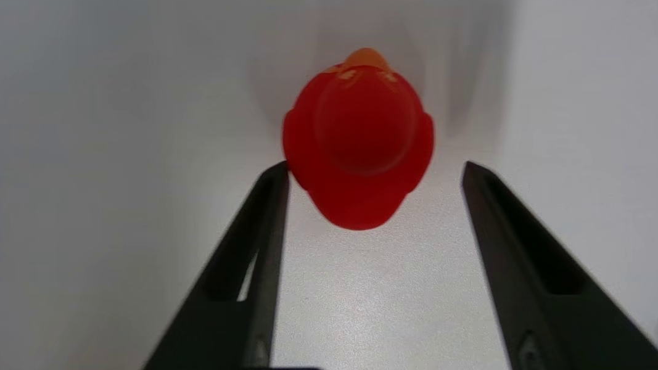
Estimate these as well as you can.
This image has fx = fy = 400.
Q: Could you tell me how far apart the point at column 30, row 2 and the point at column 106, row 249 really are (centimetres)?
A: about 8.4cm
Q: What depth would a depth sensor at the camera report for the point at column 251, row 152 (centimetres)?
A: about 14.1cm
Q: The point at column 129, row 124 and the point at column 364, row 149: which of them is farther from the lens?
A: the point at column 129, row 124
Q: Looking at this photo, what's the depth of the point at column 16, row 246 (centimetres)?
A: about 15.1cm
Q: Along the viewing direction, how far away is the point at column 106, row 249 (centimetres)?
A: about 15.1cm
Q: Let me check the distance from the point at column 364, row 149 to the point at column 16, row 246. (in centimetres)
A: about 13.7cm
